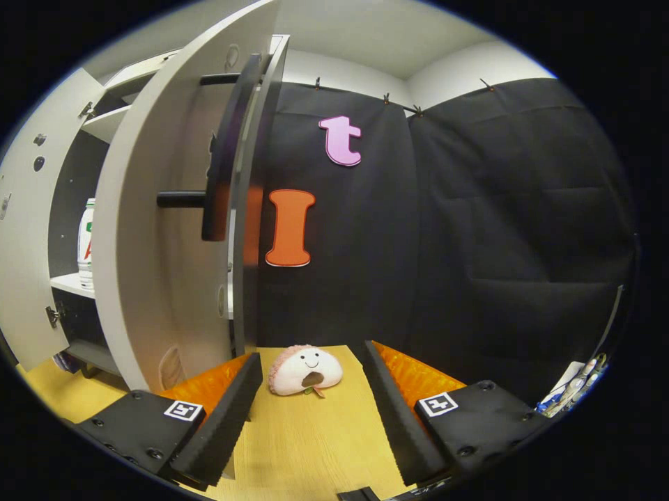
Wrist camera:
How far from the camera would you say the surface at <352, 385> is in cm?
59.3cm
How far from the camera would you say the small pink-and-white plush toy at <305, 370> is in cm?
51.2cm
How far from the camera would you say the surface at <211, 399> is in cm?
7.1cm
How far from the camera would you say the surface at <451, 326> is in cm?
82.1cm
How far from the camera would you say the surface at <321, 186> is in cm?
85.0cm
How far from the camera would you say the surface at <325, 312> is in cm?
85.8cm
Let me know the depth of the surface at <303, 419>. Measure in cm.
40.6cm
